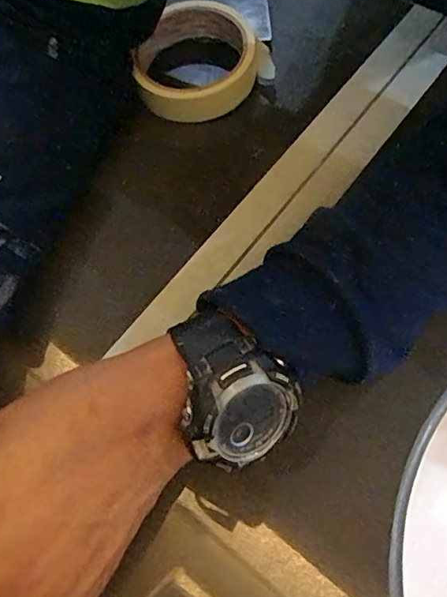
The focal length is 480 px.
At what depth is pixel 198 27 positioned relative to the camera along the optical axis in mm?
368

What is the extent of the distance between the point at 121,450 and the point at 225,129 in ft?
0.821

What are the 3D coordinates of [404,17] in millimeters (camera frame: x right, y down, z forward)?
(145, -224, 376)

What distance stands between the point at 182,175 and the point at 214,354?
7.82 inches

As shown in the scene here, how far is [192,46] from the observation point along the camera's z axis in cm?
37.4

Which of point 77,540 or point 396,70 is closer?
point 77,540

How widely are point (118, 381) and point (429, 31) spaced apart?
0.361 meters

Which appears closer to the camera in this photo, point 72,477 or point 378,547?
point 72,477

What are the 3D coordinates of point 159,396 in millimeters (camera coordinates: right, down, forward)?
(-26, 40, 200)

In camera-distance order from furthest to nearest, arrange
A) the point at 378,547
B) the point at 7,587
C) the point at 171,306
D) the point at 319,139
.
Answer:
the point at 319,139 → the point at 171,306 → the point at 378,547 → the point at 7,587

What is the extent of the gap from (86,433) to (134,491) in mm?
34

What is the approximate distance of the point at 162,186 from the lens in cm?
35.2

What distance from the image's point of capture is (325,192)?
31.9 cm

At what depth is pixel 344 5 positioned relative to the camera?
15.59 inches

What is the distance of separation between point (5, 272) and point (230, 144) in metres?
0.186

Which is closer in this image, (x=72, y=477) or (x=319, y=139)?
(x=72, y=477)

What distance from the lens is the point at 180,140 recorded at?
1.148ft

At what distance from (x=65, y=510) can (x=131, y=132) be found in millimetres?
246

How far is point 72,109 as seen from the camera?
0.307m

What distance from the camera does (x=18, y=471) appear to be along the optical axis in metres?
0.183

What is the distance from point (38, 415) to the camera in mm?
197

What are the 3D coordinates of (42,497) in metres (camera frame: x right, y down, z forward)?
(-0.068, 0.075, 0.184)

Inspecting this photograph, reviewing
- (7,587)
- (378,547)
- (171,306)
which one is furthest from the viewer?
(171,306)
